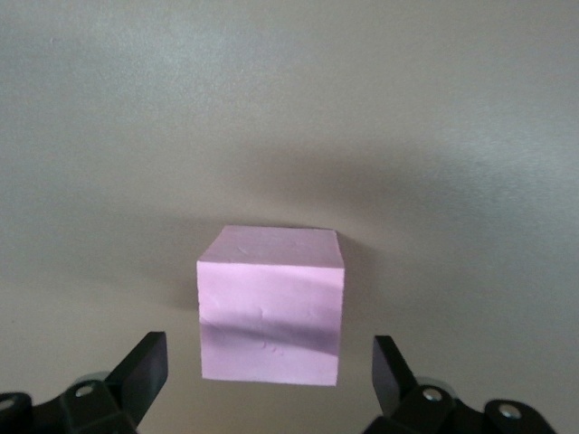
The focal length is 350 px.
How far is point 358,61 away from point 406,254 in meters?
0.112

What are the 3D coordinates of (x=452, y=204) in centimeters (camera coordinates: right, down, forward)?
(9.2, -0.9, 20.0)

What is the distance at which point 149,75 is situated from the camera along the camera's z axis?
0.185m

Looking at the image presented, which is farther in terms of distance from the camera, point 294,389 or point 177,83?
point 294,389

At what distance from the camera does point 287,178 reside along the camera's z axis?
19.8cm

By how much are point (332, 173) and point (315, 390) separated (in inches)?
5.77

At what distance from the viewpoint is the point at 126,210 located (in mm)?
205

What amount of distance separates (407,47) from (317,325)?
146 mm

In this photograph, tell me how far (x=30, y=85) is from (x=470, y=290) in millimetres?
278

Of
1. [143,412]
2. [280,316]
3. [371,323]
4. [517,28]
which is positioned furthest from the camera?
[371,323]

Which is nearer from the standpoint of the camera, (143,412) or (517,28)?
(143,412)

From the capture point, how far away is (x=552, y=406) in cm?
23.4

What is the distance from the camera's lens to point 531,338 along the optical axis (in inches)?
8.72

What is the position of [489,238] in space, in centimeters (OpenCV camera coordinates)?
(11.6, 1.0, 20.5)

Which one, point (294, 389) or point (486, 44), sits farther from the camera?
point (294, 389)

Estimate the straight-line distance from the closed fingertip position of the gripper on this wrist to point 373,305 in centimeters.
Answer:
8.2

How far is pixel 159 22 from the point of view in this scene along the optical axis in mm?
178

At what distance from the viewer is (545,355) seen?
8.84 inches

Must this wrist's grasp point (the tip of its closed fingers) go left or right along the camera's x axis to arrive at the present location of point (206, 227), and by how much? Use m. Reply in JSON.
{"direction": "left", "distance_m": 0.040}

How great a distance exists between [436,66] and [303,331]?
149mm

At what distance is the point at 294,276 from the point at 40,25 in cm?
18.3

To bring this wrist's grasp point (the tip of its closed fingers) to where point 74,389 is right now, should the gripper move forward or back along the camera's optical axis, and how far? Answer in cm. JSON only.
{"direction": "back", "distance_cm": 6.0}

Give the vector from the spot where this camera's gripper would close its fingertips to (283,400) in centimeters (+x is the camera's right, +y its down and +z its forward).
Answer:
(0.4, 6.0, 7.4)

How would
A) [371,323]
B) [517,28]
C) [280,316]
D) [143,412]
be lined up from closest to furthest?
[143,412]
[280,316]
[517,28]
[371,323]

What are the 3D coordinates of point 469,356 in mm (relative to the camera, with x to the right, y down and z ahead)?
(115, 88, 226)

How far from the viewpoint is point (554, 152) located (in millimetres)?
191

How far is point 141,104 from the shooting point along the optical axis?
0.621ft
